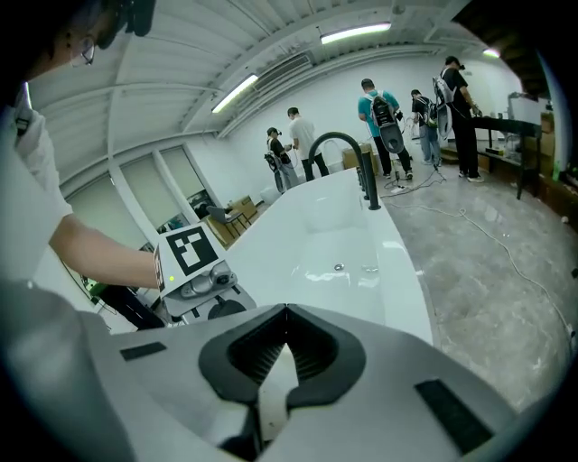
How far into the scene is the surface at (405, 167), counting from the camera in m? Tell me briefly. 1.76 m or so.
So how much further back is the surface at (231, 209) than the surface at (226, 289), then in m? Tell me briefly. 2.82 m farther.
camera distance: the surface at (293, 211) less than the surface at (258, 179)? Yes
Can you estimate how far the surface at (226, 289) is from the surface at (405, 167) in m? Tell me briefly. About 2.86 m.
Please report the distance between the lens and the surface at (238, 178). [m] Tell me briefly. It's roughly 3.82 m from the lens.
The surface at (180, 174) — depth in m? Tell me briefly. The surface at (180, 174) sits about 2.51 m away.
For the log: distance between the surface at (293, 211) and the surface at (258, 179) in m? Tell me briefly. I'd say 3.26 m.
